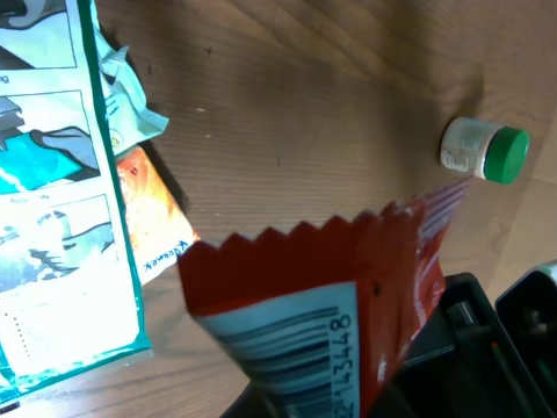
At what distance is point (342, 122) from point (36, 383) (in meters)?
0.277

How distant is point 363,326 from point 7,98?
0.516ft

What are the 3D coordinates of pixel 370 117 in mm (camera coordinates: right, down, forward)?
(88, -87, 352)

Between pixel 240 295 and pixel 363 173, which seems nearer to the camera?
pixel 240 295

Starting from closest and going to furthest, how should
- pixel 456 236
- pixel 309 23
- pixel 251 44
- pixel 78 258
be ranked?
pixel 78 258
pixel 251 44
pixel 309 23
pixel 456 236

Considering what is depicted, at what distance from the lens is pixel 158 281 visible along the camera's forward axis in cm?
26.9

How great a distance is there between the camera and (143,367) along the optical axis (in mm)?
286

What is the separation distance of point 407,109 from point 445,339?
0.990 ft

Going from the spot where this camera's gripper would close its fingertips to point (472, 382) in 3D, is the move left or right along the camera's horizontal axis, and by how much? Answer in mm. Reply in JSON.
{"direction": "right", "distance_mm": 63}

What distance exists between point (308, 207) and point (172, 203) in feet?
0.493

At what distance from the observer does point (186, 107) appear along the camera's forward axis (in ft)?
0.777

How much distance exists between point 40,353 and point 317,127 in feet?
0.775

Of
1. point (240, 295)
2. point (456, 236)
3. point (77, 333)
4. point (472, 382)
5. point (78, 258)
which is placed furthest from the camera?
point (456, 236)

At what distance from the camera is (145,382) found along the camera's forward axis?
0.293 m

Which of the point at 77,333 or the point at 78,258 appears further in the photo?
the point at 77,333

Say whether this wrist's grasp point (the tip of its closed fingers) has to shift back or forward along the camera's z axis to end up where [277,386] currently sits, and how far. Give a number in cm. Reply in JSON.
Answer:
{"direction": "back", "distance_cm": 3.4}

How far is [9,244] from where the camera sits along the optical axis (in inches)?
6.67

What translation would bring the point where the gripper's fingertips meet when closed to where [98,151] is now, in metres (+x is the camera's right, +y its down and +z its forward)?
(-0.089, -0.060, 0.083)

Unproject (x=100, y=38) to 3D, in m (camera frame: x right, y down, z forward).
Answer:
(-0.082, -0.079, 0.181)

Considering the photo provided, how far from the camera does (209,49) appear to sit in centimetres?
23.3

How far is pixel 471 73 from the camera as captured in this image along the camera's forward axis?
1.467 ft

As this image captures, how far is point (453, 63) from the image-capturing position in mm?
412

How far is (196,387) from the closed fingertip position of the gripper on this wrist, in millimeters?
276

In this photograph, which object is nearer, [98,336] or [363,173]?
[98,336]

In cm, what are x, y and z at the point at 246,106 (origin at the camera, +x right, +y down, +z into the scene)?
(-2.1, -7.1, 26.3)

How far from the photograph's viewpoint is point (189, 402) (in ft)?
1.089

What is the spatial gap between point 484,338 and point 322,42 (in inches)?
9.20
